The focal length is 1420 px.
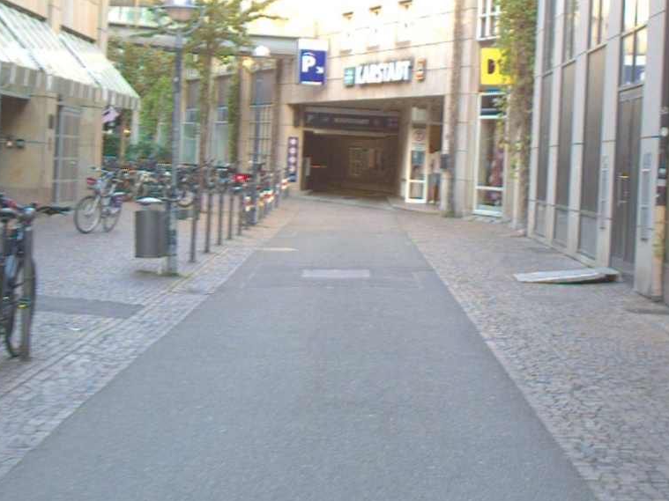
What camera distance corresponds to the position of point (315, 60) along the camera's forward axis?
1912 inches

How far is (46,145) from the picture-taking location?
94.1ft

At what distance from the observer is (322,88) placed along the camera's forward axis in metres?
49.3

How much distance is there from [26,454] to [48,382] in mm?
2293

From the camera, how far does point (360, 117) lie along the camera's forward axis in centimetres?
5332

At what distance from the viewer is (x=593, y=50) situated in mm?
22112

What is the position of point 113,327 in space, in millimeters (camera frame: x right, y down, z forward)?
(-1995, 658, 12801)

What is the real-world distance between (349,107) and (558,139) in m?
28.1

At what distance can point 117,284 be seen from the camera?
16.7 meters

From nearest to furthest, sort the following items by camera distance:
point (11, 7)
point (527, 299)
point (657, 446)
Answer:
point (657, 446) → point (527, 299) → point (11, 7)

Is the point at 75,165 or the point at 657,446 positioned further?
the point at 75,165

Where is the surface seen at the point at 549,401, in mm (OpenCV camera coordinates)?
(1388, 925, 9357)

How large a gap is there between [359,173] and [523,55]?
97.8 ft

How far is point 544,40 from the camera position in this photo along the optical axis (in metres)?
28.3

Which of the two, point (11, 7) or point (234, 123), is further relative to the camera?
point (234, 123)

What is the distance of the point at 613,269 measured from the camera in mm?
18910

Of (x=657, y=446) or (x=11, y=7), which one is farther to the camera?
(x=11, y=7)

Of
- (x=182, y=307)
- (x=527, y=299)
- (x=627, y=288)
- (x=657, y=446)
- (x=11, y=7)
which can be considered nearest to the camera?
(x=657, y=446)

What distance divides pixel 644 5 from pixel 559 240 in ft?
24.5

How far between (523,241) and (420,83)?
49.6ft

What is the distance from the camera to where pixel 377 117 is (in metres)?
53.3

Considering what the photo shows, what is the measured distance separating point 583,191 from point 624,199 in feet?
13.0

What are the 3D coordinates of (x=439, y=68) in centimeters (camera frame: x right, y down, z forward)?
(298, -494, 4039)
